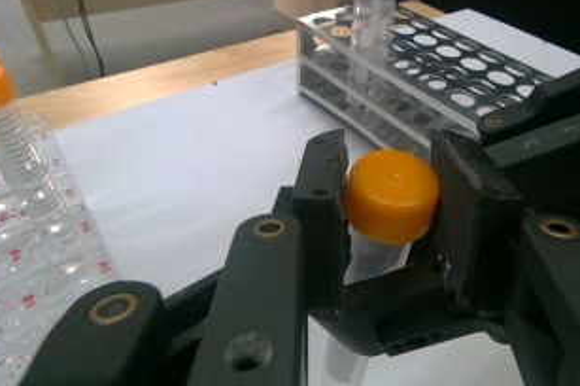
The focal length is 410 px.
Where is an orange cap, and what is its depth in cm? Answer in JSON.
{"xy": [393, 190], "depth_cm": 9.1}
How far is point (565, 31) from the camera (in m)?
1.046
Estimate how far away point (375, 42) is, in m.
0.301
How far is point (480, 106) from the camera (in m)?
0.253
